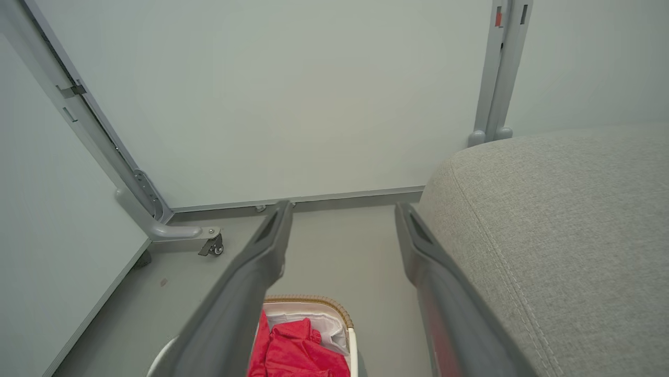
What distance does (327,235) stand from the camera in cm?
76.2

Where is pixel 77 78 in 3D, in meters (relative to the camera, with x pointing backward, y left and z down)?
(-0.605, 0.637, -0.272)

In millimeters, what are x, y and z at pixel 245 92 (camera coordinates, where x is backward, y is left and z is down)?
(-623, 215, -232)

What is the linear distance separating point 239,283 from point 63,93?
0.83 meters

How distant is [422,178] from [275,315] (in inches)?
20.66

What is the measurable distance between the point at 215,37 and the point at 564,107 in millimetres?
827

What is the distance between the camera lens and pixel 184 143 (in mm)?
712

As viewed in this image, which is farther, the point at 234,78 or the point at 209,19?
the point at 234,78

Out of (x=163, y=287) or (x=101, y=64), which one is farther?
(x=163, y=287)

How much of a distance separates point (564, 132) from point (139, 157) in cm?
99.3

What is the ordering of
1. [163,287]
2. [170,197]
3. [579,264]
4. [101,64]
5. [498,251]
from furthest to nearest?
[170,197] > [163,287] > [101,64] > [498,251] > [579,264]

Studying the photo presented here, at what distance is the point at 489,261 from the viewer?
0.839 feet

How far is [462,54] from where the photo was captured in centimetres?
55.1

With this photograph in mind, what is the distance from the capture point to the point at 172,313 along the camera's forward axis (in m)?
0.63

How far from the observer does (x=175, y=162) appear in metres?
0.75

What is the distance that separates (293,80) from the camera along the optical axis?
0.60 meters

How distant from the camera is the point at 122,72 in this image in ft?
1.98

